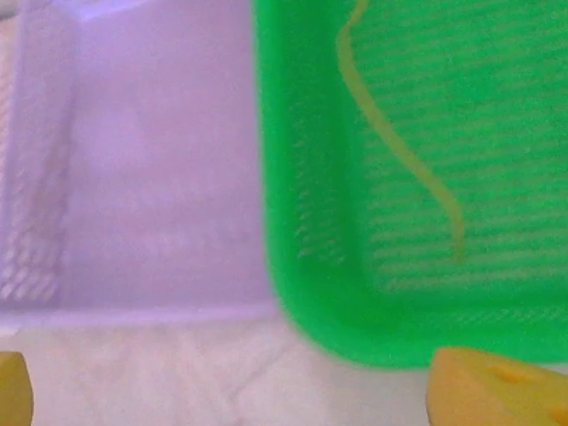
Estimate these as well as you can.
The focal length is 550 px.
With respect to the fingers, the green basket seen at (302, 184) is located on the right.
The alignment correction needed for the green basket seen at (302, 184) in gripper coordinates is 52 millimetres right and 93 millimetres down.
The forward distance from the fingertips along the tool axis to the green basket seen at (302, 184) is 249 millimetres.
